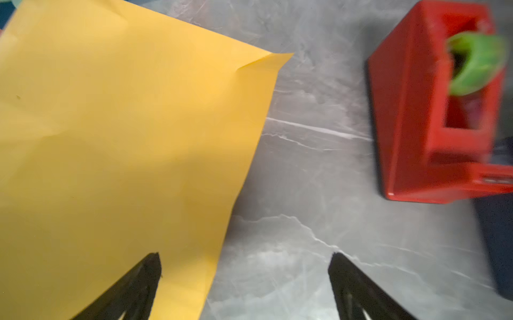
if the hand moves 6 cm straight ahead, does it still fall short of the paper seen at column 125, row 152 yes
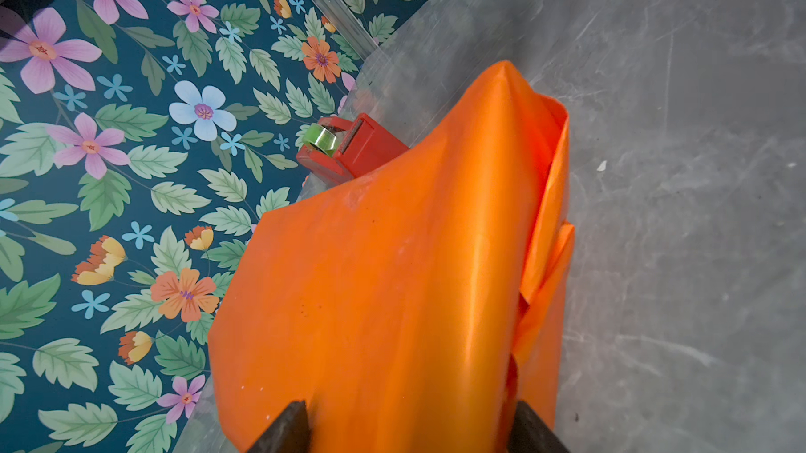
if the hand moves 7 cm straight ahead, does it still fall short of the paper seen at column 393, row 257 no
